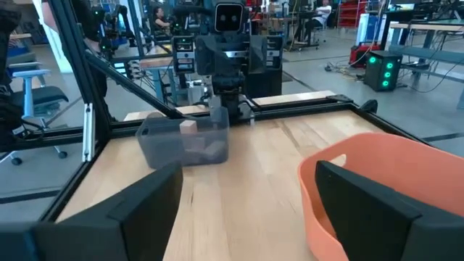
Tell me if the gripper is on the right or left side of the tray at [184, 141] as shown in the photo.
right
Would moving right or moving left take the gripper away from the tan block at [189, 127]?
right
